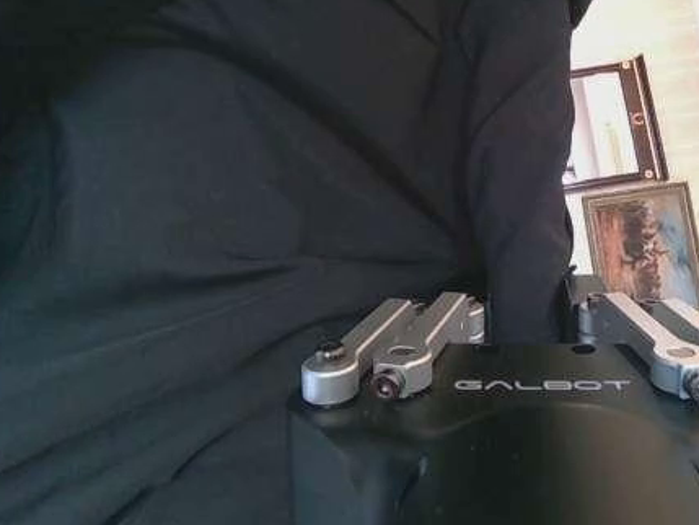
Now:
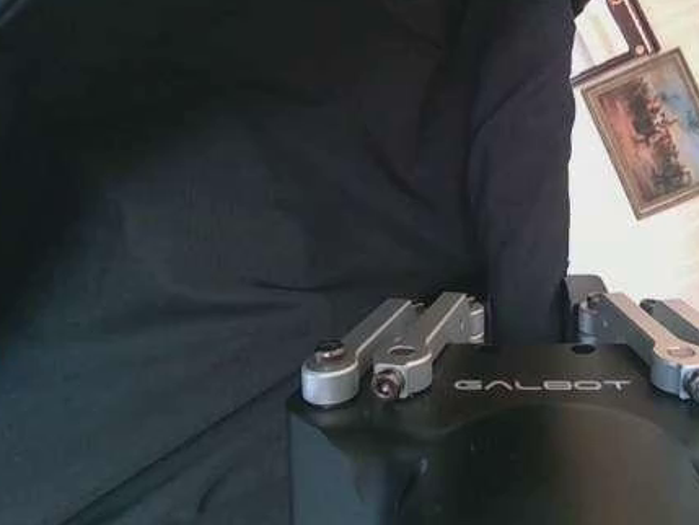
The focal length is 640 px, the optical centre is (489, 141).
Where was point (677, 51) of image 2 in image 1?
[684, 185]
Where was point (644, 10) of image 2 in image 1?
[662, 138]
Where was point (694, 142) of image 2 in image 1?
[679, 279]
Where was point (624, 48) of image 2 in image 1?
[634, 168]
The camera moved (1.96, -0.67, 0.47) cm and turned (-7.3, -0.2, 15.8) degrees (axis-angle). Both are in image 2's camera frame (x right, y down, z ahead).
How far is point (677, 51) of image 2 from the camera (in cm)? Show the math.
Same point in image 1: (684, 185)
Lens distortion: small
Without the rotation = (684, 185) rotated by (7.3, 0.2, -15.8) degrees = (681, 49)
Parallax in x = 681 - 677 = 4 px, too small to triangulate
Depth ≈ 367.8 cm
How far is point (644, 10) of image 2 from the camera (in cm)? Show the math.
Same point in image 1: (662, 138)
Lens distortion: small
Without the rotation = (662, 138) rotated by (7.3, 0.2, -15.8) degrees = (648, 9)
Parallax in x = 648 - 644 = 4 px, too small to triangulate
Depth ≈ 371.6 cm
